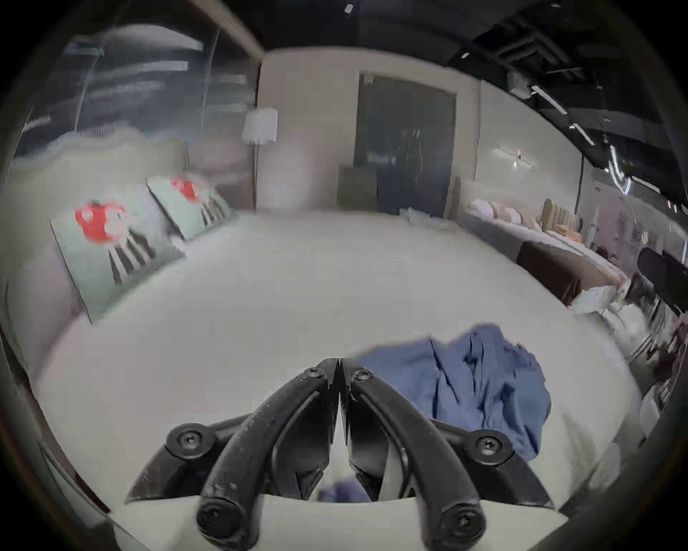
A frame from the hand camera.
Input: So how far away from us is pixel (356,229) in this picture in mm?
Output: 926 mm
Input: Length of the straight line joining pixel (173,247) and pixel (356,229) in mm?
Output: 763 mm
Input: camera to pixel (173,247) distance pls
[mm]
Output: 544 mm
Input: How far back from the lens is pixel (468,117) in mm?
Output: 2073 mm
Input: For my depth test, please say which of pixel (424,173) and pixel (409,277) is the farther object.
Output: Pixel (424,173)
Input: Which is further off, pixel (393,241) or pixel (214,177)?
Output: Pixel (214,177)
